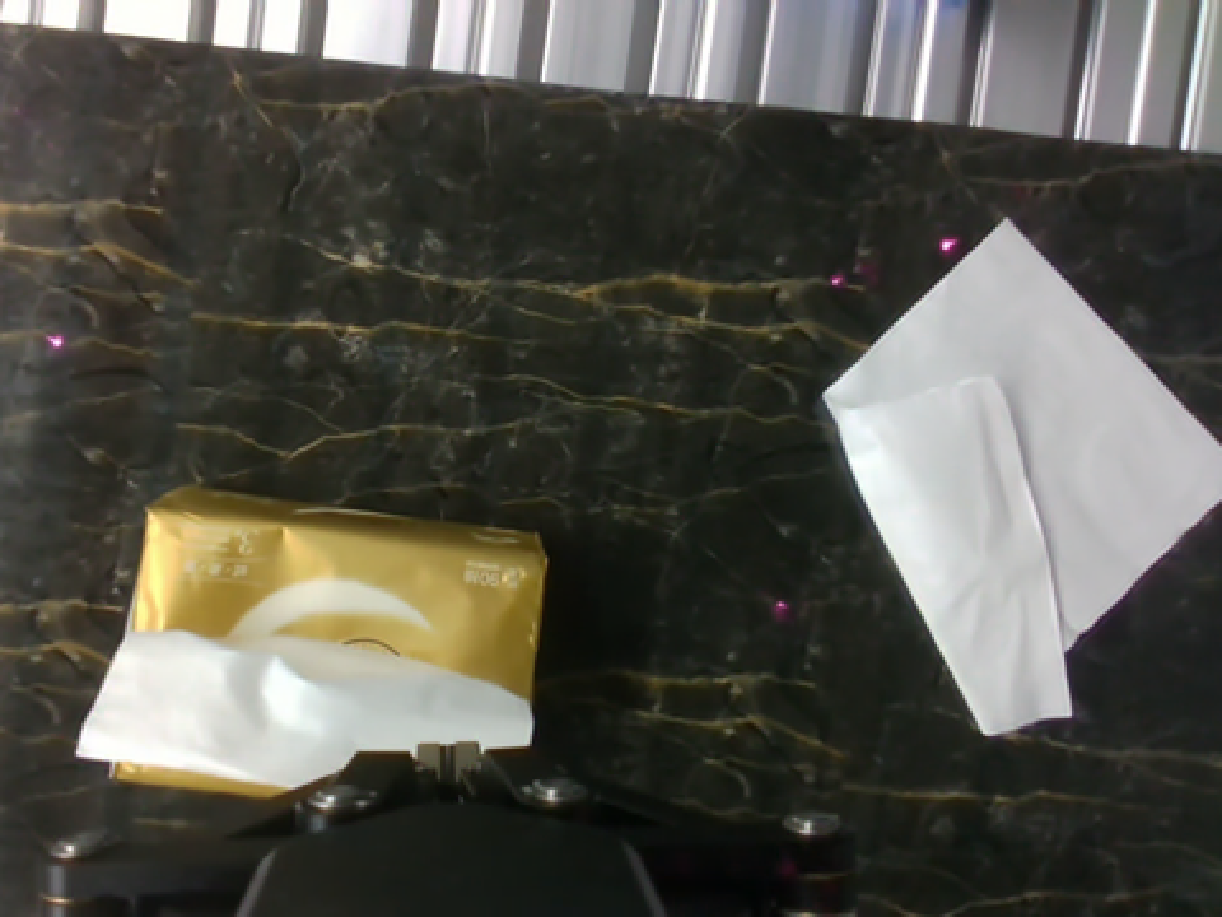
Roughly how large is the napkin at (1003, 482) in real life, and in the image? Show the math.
Physical size ≈ 13.0 cm
Edges: (873, 345), (1114, 600)
Apparent size = √((1114 − 873)² + (600 − 345)²) = 351 px
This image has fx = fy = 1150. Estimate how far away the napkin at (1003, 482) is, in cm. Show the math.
Depth = focal length × physical size ÷ apparent size = 1150 × 13.0 ÷ 351 = 42.6 cm
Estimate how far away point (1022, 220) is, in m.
0.422
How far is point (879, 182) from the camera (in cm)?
42.1
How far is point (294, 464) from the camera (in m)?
0.425
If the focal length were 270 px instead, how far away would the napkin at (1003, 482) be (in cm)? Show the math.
Depth = focal length × physical size ÷ apparent size = 270 × 13.0 ÷ 351 = 10.0 cm
